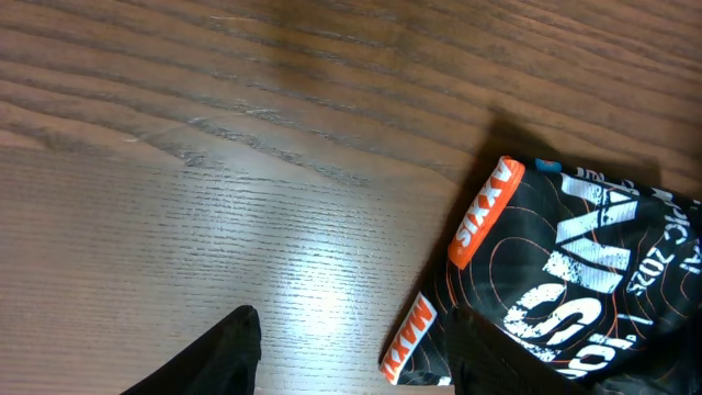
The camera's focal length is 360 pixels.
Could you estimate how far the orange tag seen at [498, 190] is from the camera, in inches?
6.8in.
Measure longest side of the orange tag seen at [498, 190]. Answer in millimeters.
61mm.
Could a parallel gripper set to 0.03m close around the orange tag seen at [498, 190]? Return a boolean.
True
